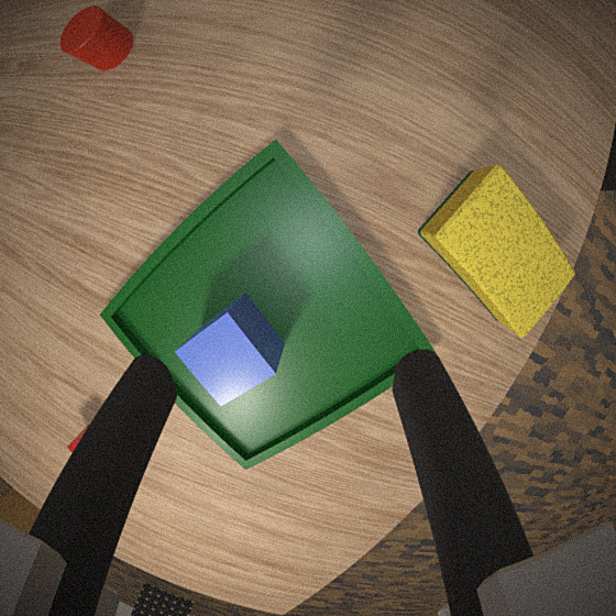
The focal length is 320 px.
Depth estimate for the sponge located at (499, 248), please. Answer: Around 15 centimetres.
In the actual world, the cylinder located at (97, 39) is how far from the tray located at (295, 292)? Answer: Roughly 23 centimetres.
How far away from the viewer does point (600, 234) sit? Answer: Looks like 82 centimetres.
Depth reading at the tray located at (295, 292)? Answer: I'd estimate 20 centimetres.
What distance separates the cylinder located at (97, 39) from the camera? Answer: I'd say 12 centimetres.
Tell me the depth offset from point (30, 149) to point (193, 547). Answer: Estimated 13 centimetres.
